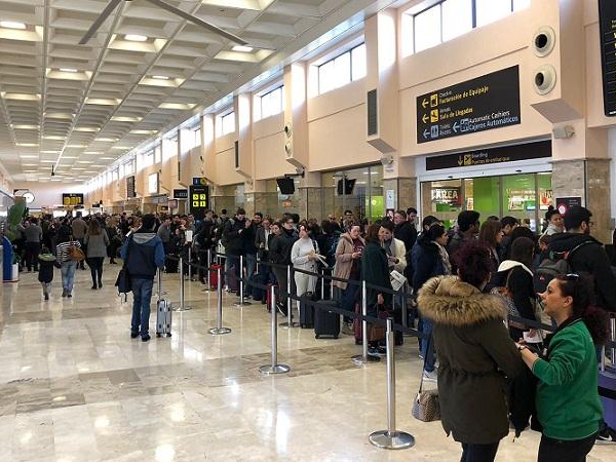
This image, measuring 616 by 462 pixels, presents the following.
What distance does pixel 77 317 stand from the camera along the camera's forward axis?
33.4 feet

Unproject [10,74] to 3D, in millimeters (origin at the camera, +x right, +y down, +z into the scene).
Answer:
(-9269, -4882, 17658)

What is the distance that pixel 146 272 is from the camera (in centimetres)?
824

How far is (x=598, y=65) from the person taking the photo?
8.98 metres

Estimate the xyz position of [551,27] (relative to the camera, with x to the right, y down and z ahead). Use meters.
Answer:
(3.88, -3.25, 9.12)

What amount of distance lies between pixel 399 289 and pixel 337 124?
9.32 metres

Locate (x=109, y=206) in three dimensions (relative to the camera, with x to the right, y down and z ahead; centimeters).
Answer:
(-1943, -236, 5549)

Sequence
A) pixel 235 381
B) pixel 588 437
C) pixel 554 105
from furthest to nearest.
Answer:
pixel 554 105
pixel 235 381
pixel 588 437

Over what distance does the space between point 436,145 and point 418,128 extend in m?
0.74

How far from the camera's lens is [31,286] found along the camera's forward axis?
1474 cm

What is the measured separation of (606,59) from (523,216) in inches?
136

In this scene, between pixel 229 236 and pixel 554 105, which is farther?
pixel 229 236

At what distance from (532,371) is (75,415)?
13.7ft

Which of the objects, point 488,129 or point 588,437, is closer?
point 588,437

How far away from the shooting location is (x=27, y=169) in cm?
5204

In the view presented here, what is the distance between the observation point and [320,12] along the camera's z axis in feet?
44.4

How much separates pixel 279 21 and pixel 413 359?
10376mm

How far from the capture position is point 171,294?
1328 cm

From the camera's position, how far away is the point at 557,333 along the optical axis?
2.63 metres

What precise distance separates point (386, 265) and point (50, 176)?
60259mm

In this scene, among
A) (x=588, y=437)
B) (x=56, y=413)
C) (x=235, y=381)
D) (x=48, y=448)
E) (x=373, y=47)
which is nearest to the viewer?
(x=588, y=437)

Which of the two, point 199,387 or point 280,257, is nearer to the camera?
point 199,387

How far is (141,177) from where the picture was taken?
39211 mm
